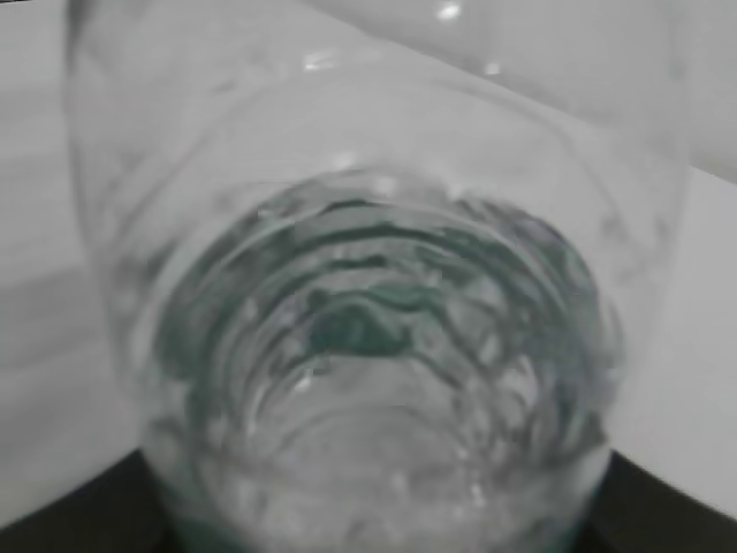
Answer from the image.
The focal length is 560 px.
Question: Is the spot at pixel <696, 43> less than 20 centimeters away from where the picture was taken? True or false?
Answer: False.

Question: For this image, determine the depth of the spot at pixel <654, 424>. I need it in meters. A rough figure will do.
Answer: It's roughly 0.21 meters from the lens.

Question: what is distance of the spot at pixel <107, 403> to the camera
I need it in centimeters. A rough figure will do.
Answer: Estimated at 20 centimeters.

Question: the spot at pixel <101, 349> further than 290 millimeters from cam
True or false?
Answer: False.

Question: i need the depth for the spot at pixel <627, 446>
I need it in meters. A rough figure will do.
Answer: The depth is 0.20 meters.

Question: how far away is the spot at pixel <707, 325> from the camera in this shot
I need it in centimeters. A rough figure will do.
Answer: The depth is 26 centimeters.

